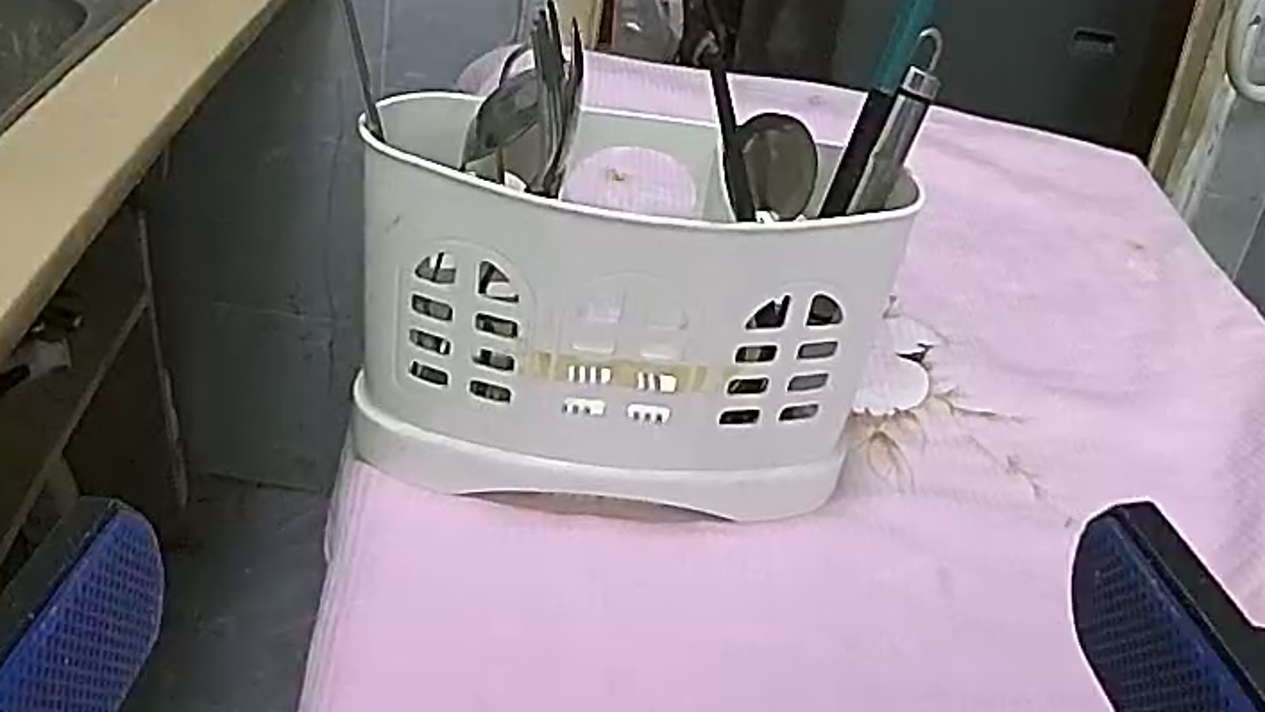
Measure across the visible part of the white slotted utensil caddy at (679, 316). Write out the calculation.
Physical size ~ 17.4 cm
Edge pixels: (365, 282), (875, 338)
Size in the image = sqrt((875 - 365)**2 + (338 - 282)**2) = 513 px
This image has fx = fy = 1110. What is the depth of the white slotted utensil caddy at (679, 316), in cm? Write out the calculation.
Distance = focal length * physical size / size in the image = 1110 * 17.4 / 513 = 37.6 cm
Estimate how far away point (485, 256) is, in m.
0.34
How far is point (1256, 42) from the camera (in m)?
1.06
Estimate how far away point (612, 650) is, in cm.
33.2
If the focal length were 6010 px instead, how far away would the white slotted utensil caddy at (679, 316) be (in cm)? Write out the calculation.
Distance = focal length * physical size / size in the image = 6010 * 17.4 / 513 = 203.8 cm
